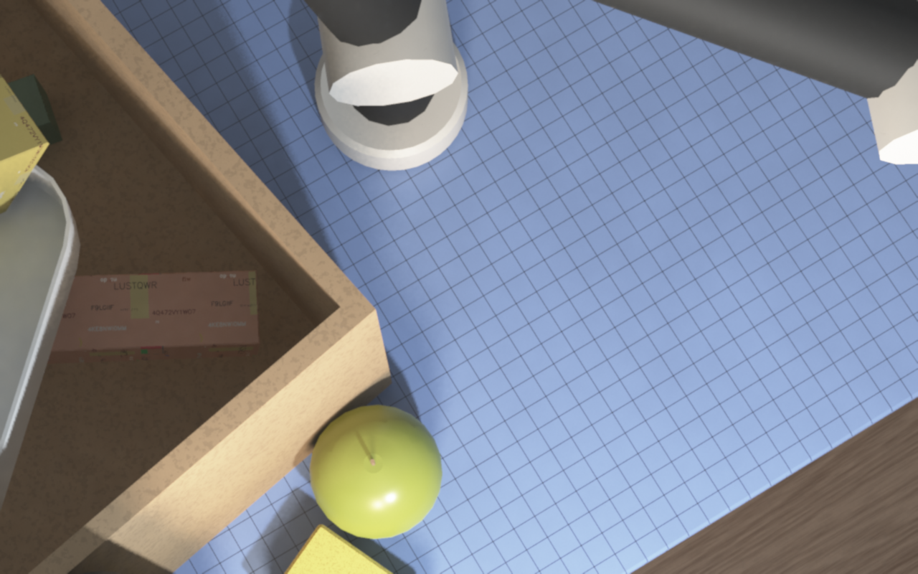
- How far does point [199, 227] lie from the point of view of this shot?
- Along the camera's viewing axis, point [199, 227] is 1.23 metres out.
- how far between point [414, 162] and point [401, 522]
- A string stretched from point [414, 162] to point [401, 522] would measure 0.24 metres.
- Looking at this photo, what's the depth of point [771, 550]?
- Along the camera's viewing axis, point [771, 550] is 1.83 metres out.
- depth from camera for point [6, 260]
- From the viewpoint of this photo, point [6, 260] is 1.08 metres away.
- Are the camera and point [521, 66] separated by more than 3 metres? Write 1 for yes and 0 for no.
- 0
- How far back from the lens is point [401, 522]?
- Along the camera's viewing axis, point [401, 522] is 1.14 metres out.
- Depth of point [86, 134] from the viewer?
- Relative to the camera, point [86, 134] sits at a depth of 1.25 metres.
